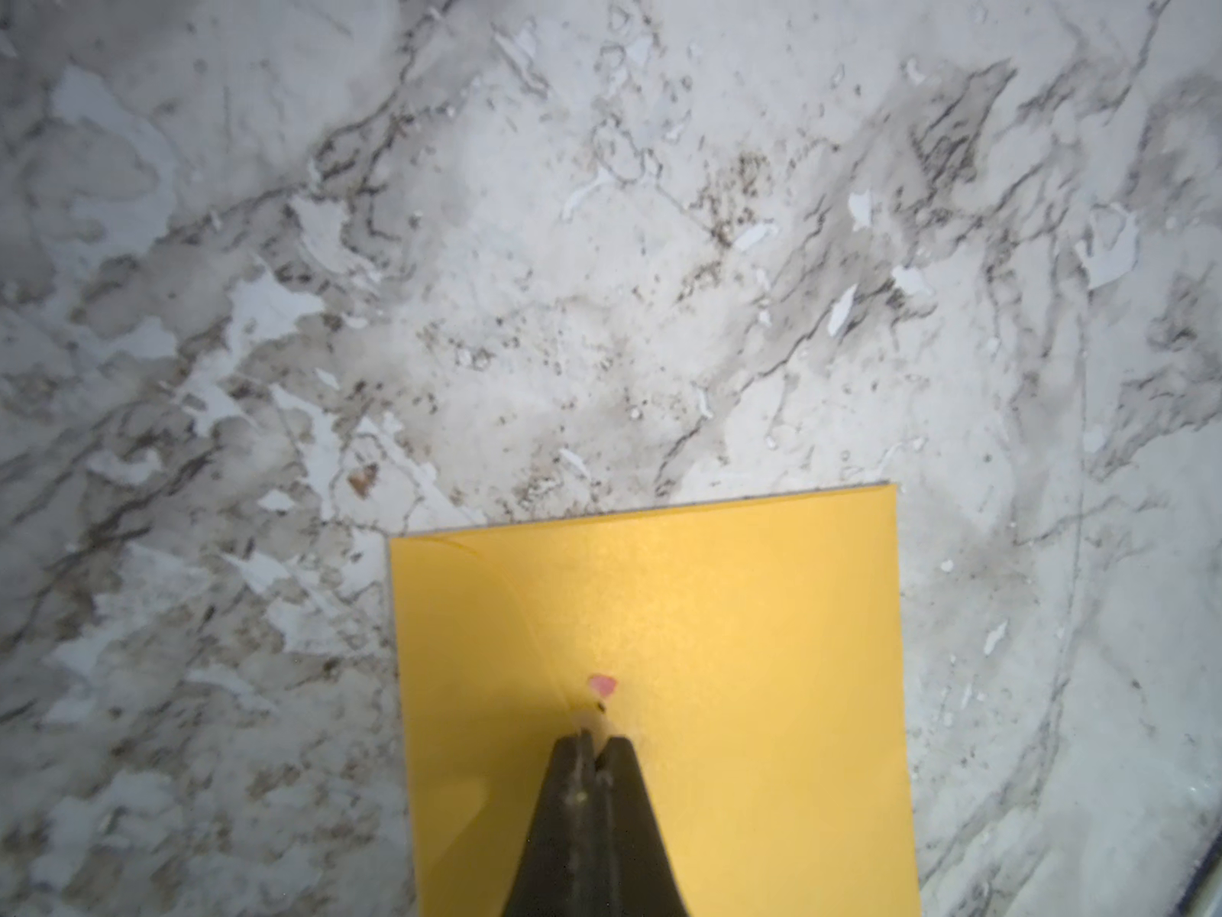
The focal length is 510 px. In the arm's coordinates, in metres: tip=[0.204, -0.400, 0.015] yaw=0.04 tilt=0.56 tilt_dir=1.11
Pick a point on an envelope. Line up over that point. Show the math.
Envelope: pixel (651, 636)
Where the gripper would land: (577, 748)
Offset right in the image ≈ 0.015 m
Offset up in the image ≈ 0.019 m
Image right, in the arm's axes = (cos(yaw), sin(yaw)) = (cos(0.04), sin(0.04)) = (0.999, 0.040)
Image up, in the arm's axes = (-sin(yaw), cos(yaw)) = (-0.040, 0.999)
Move = offset right * image right + offset up * image up = 0.015 * (0.999, 0.040) + 0.019 * (-0.040, 0.999) = (0.014, 0.020) m
New position = tip + move = (0.204, -0.400) + (0.014, 0.020) = (0.218, -0.380) m
Length of the move = sqrt(0.014^2 + 0.020^2) = 0.024 m
Lined up to begin with (within 0.02 m)? 0.024 >= 0.02, so no
